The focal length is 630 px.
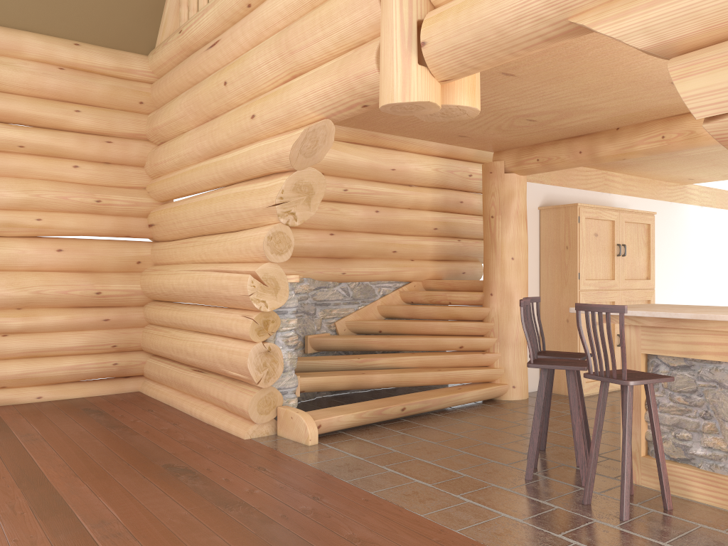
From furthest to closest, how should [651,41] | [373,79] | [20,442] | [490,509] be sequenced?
1. [20,442]
2. [373,79]
3. [490,509]
4. [651,41]

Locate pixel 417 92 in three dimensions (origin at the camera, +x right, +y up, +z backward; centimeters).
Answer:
(34, 113, -396)

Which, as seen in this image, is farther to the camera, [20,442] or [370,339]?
[370,339]

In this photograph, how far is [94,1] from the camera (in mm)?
7590

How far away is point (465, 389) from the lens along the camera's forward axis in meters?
7.22

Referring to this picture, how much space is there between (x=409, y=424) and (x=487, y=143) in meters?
3.33

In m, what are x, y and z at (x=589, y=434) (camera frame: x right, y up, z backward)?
(1.85, -1.33, -5.19)

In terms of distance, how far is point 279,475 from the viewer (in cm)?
474

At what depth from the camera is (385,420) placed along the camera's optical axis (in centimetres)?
644

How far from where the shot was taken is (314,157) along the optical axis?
5382mm

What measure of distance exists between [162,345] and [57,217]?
6.63 ft

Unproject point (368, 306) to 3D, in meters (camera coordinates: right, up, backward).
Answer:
(0.06, -0.43, -8.20)

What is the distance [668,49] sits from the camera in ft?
9.10

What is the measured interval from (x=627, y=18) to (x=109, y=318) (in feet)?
22.9

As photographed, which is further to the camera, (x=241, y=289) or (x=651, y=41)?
(x=241, y=289)

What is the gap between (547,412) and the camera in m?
5.38

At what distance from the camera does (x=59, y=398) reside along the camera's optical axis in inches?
300

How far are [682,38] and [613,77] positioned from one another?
2.31 m

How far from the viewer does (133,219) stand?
8.22 metres

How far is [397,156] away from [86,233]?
4.10 metres

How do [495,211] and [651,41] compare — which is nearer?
[651,41]

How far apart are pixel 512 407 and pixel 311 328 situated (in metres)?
2.54

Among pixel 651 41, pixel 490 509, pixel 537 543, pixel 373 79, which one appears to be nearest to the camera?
pixel 651 41
